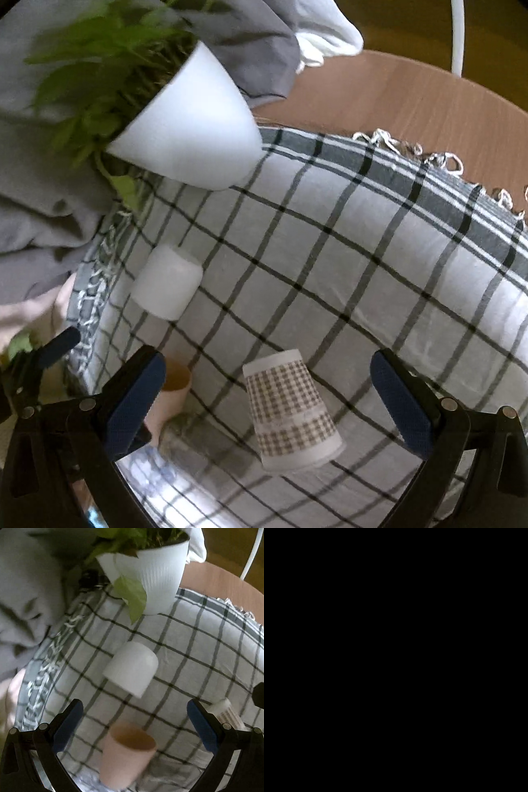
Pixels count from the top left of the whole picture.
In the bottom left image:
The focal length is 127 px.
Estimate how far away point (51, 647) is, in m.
0.23
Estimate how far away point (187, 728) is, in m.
0.19
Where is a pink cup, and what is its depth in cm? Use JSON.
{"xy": [126, 753], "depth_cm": 12.9}
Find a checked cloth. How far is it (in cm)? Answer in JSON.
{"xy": [198, 639], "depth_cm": 21.8}
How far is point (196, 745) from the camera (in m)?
0.18
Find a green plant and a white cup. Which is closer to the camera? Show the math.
Green plant: at (153, 571), depth ≈ 12.3 cm
White cup: at (131, 667), depth ≈ 16.5 cm
Compare the depths: 12.3 < 16.5
Closer: green plant
